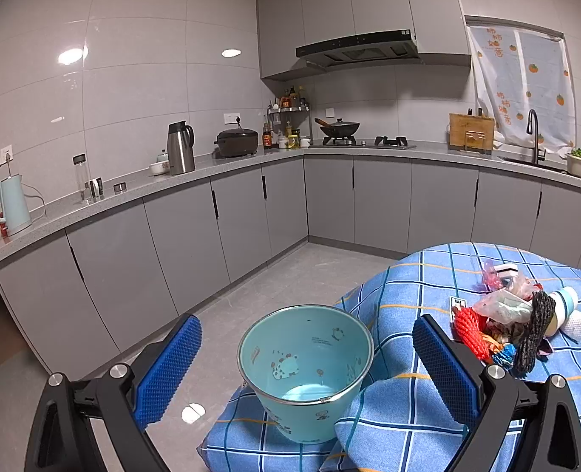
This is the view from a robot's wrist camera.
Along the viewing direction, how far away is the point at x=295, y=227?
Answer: 2005 mm
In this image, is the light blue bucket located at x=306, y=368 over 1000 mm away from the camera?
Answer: no
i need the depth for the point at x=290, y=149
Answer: 1972 mm
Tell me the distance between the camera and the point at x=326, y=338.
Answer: 501 mm
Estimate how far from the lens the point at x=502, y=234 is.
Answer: 1219 mm
